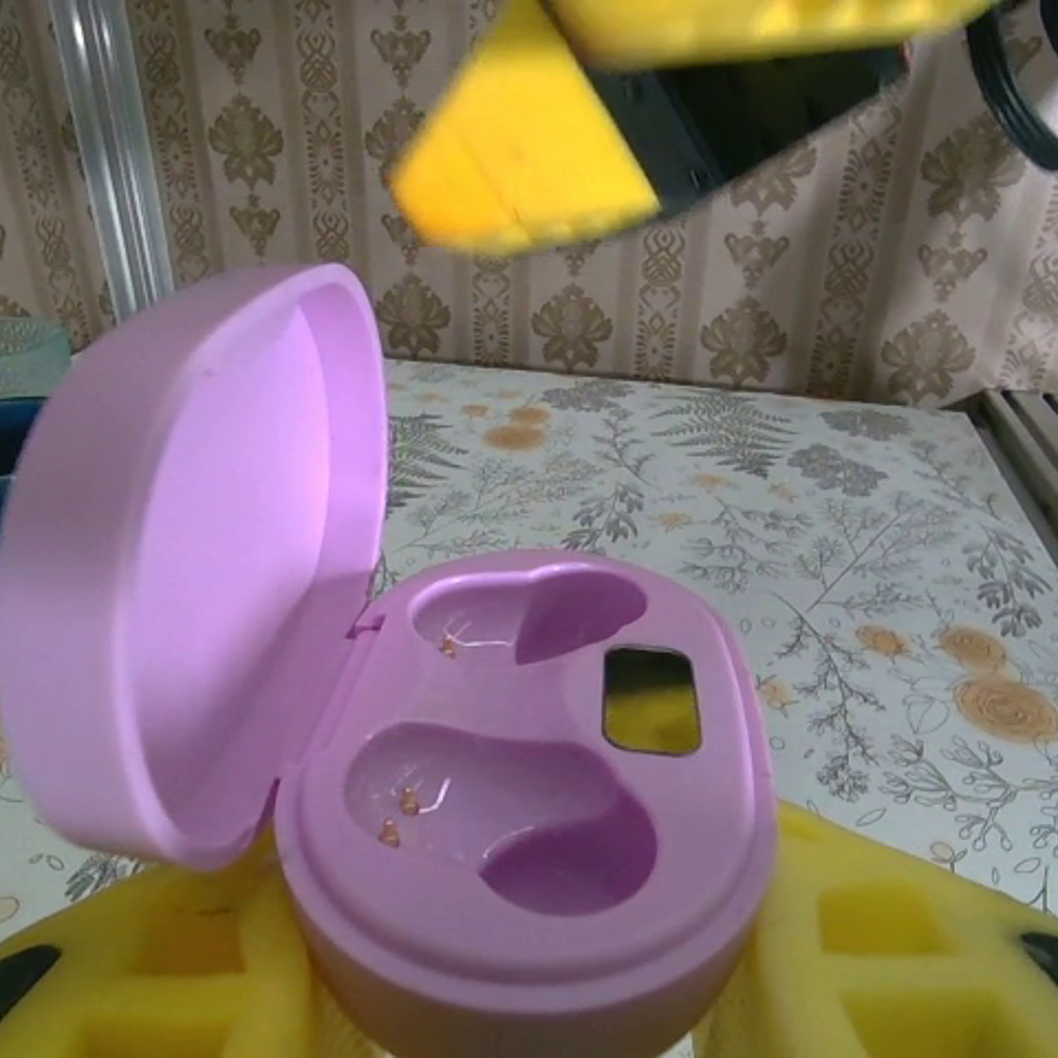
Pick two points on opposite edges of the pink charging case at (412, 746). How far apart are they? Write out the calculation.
Actual span ≈ 5.8 cm
Opposite edges: (46, 405), (699, 1013)
Span in the image = √((699 - 46)² + (1013 - 405)²) = 892 px
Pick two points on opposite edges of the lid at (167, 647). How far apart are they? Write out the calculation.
Actual span ≈ 4.3 cm
Opposite edges: (126, 851), (244, 272)
Span in the image = √((244 - 126)² + (851 - 272)²) = 591 px
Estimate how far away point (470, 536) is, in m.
0.452
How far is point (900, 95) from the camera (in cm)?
58.7
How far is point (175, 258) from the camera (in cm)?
77.6
